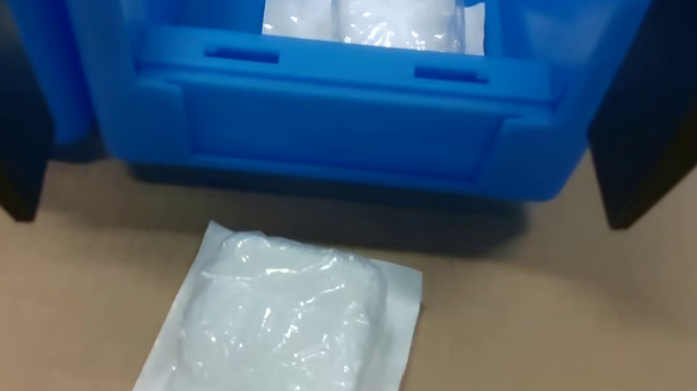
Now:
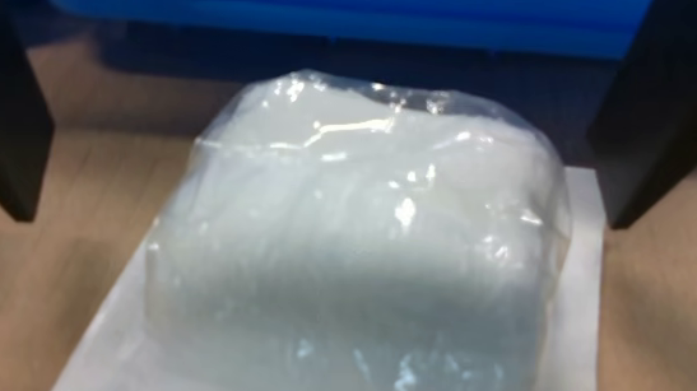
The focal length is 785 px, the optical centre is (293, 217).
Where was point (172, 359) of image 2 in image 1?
[191, 389]
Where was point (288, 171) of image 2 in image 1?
[247, 297]
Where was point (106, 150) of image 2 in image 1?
[142, 244]
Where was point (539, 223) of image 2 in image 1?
[367, 323]
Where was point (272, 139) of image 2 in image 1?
[239, 274]
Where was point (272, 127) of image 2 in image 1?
[239, 269]
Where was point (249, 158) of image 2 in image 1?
[227, 288]
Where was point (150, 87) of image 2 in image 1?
[165, 194]
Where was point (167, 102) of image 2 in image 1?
[176, 206]
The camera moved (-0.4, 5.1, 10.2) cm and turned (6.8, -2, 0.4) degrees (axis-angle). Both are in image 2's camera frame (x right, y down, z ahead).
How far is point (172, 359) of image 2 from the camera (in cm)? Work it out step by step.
Match in image 1: (191, 389)
Lens distortion: small
With the camera's turn undone = (191, 389) rotated by (-6.8, 2, -0.4) degrees = (217, 489)
Parallax in y = 489 - 359 = 130 px
Pixels from centre = 489 - 217 = 272 px
Depth = (focal length * move down - pixels from centre * move ahead) / parallax = (785 * 5.1 - 272 * 10.2) / 130 = (4003.5 - 2774.4) / 130 = 1229.1 / 130 = 9.5 cm
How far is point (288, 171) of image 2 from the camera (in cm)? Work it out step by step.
Match in image 1: (247, 297)
Lens distortion: small
With the camera's turn undone = (247, 297) rotated by (-6.8, 2, -0.4) degrees = (275, 393)
Parallax in y = 393 - 171 = 222 px
Pixels from centre = 393 - 217 = 176 px
Depth = (focal length * move down - pixels from centre * move ahead) / parallax = (785 * 5.1 - 176 * 10.2) / 222 = (4003.5 - 1795.2) / 222 = 2208.3 / 222 = 9.9 cm
